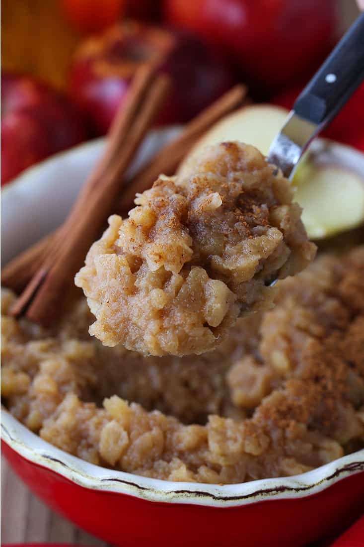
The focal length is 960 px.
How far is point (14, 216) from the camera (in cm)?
30.8
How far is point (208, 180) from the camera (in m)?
0.24
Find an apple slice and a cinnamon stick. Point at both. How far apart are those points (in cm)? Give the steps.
Apple slice: at (242, 131), depth ≈ 32.4 cm
Cinnamon stick: at (94, 200), depth ≈ 30.8 cm
Difference in the image plane ≈ 5.4 cm
Depth difference = 32.4 - 30.8 = 1.6 cm
Distance = sqrt(difference in the image plane^2 + depth difference^2) = sqrt(5.4^2 + 1.6^2) = 5.6 cm
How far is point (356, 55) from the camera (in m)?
0.26
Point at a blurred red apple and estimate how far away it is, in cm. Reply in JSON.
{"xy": [134, 50], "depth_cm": 38.2}
